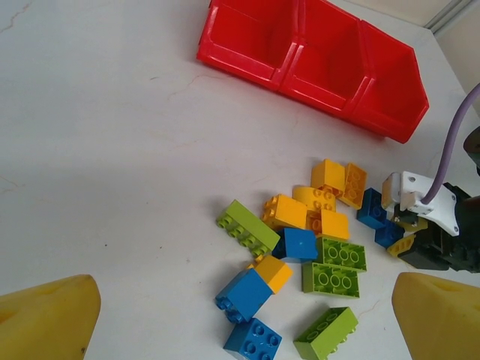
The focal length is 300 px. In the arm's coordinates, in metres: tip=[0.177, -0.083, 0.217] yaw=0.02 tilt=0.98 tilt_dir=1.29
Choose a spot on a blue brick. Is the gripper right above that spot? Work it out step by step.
Blue brick: pixel (252, 340)
Going straight down, the gripper lands at: (152, 315)
Offset right in the picture ≈ 0.082 m
Offset up in the picture ≈ -0.021 m
Picture right, in the arm's axes = (cos(yaw), sin(yaw)) = (cos(0.02), sin(0.02)) = (1.000, 0.020)
Picture up, in the arm's axes = (-sin(yaw), cos(yaw)) = (-0.020, 1.000)
Move = offset right · picture right + offset up · picture up = 0.082 · (1.000, 0.020) + (-0.021) · (-0.020, 1.000) = (0.082, -0.019) m
Goal = tip + move = (0.177, -0.083) + (0.082, -0.019) = (0.259, -0.102) m
Length of the move = √(0.082² + (-0.019)²) = 0.084 m
Lined up (within 0.02 m)? 0.084 ≥ 0.02, so no
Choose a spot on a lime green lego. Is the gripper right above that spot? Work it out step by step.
Lime green lego: pixel (328, 331)
Going straight down, the gripper lands at: (152, 315)
Offset right in the picture ≈ 0.170 m
Offset up in the picture ≈ -0.015 m
Picture right, in the arm's axes = (cos(yaw), sin(yaw)) = (cos(0.02), sin(0.02)) = (1.000, 0.020)
Picture up, in the arm's axes = (-sin(yaw), cos(yaw)) = (-0.020, 1.000)
Move = offset right · picture right + offset up · picture up = 0.170 · (1.000, 0.020) + (-0.015) · (-0.020, 1.000) = (0.170, -0.012) m
Goal = tip + move = (0.177, -0.083) + (0.170, -0.012) = (0.347, -0.095) m
Length of the move = √(0.170² + (-0.012)²) = 0.170 m
Lined up (within 0.02 m)? 0.170 ≥ 0.02, so no
